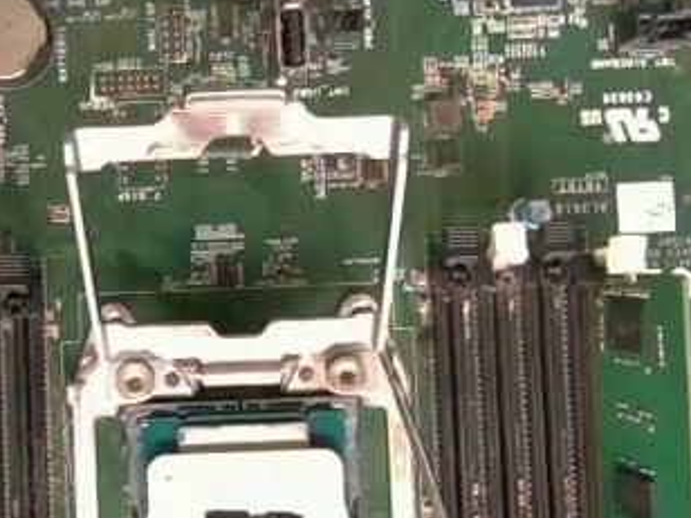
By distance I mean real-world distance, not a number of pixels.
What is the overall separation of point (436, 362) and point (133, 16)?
0.10m

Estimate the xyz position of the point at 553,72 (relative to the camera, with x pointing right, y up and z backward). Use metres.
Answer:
(0.047, 0.043, -0.212)

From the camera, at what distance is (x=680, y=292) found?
18.0 centimetres

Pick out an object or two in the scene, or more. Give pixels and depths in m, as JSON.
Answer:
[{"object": "cpu", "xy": [243, 469], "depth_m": 0.194}]

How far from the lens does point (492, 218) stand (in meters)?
0.21

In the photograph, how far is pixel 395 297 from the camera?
0.21 meters

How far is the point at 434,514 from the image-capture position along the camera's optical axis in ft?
0.68

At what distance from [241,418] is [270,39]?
0.281 feet

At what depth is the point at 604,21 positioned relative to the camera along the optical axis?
8.42 inches

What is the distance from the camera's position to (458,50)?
209 mm

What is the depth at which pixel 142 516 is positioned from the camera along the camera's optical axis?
196 millimetres

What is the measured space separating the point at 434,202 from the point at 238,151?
0.152 feet

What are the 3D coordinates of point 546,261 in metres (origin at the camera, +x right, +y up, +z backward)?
(0.043, 0.000, -0.203)

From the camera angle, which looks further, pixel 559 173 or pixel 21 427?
pixel 559 173

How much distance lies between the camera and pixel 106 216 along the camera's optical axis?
197 mm

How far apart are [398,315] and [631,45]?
0.08 m
